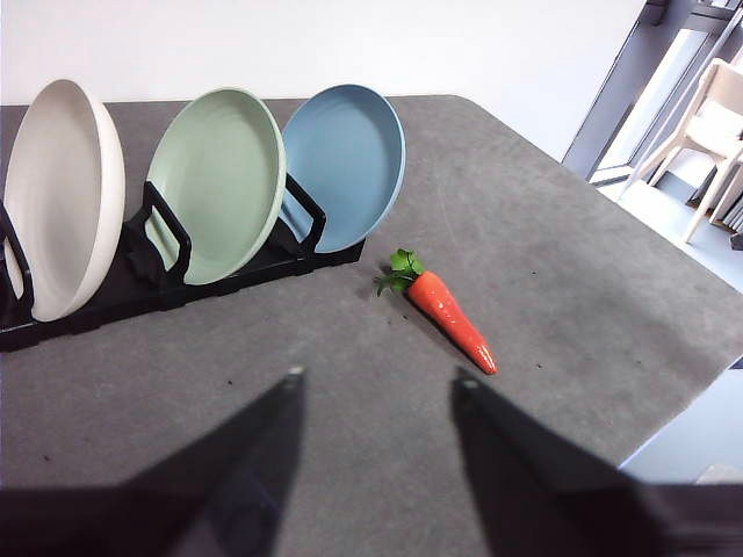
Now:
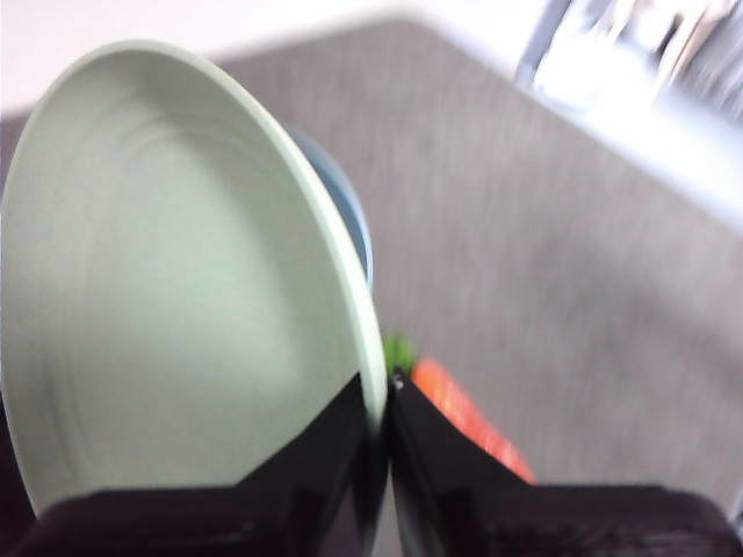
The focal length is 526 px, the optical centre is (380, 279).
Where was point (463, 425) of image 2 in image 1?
[452, 314]
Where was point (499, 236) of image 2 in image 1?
[504, 230]
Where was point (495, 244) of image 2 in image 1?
[499, 234]
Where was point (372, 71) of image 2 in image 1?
[427, 123]
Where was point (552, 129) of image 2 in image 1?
[561, 183]
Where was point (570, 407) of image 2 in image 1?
[536, 333]
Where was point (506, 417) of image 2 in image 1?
[486, 325]
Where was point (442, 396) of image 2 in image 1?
[440, 290]
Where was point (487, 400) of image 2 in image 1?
[473, 313]
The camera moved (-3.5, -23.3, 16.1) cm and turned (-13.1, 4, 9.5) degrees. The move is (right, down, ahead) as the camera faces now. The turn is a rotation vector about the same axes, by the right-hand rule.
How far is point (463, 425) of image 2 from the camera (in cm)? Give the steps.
In image 1: (452, 314)
Lens distortion: small
Without the rotation = (452, 314) rotated by (13.1, -4, -9.5) degrees = (410, 184)
Shift in y = 184 - 425 = -241 px
Pixels from centre = 184 - 279 = -95 px
Depth = (focal length * move down - pixels from centre * move ahead) / shift = (526 * (-23.3) - (-95) * 16.1) / (-241) = (-12255.8 - (-1529.5)) / (-241) = -10726.3 / (-241) = 44.5 cm
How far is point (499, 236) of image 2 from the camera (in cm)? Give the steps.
In image 1: (504, 230)
Lens distortion: small
Without the rotation = (504, 230) rotated by (13.1, -4, -9.5) degrees = (451, 88)
Shift in y = 88 - 236 = -148 px
Pixels from centre = 88 - 279 = -191 px
Depth = (focal length * move down - pixels from centre * move ahead) / shift = (526 * (-23.3) - (-191) * 16.1) / (-148) = (-12255.8 - (-3075.1)) / (-148) = -9180.7 / (-148) = 62.0 cm
